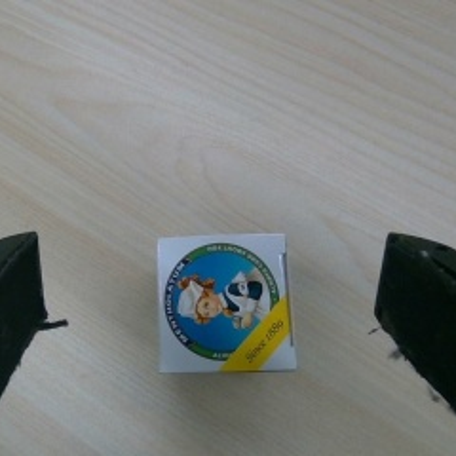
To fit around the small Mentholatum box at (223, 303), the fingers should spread 4.2 cm.
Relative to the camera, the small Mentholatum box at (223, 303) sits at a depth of 13.4 cm.
